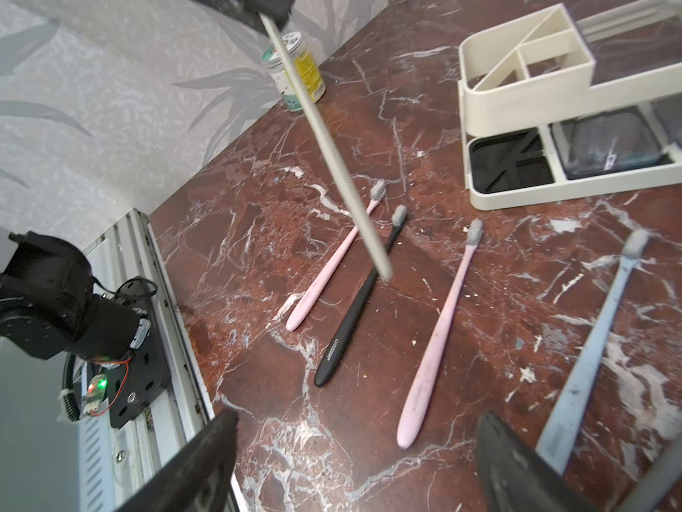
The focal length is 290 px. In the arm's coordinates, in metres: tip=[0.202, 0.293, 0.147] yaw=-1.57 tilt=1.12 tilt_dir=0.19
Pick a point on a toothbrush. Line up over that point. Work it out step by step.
Toothbrush: pixel (416, 406)
Where the gripper would land: (429, 453)
Gap right in the image ≈ -0.004 m
Gap up in the image ≈ 0.026 m
Image right, in the arm's axes = (cos(yaw), sin(yaw)) = (cos(-1.57), sin(-1.57)) = (0.001, -1.000)
Image up, in the arm's axes = (-sin(yaw), cos(yaw)) = (1.000, 0.001)
Move = gap right · image right + gap up · image up = -0.004 · (0.001, -1.000) + 0.026 · (1.000, 0.001) = (0.026, 0.004) m
Target = tip + move = (0.202, 0.293) + (0.026, 0.004) = (0.228, 0.297) m
Length of the move = √(0.026² + 0.004²) = 0.026 m
Lined up already (within 0.02 m)? 0.026 ≥ 0.02, so no
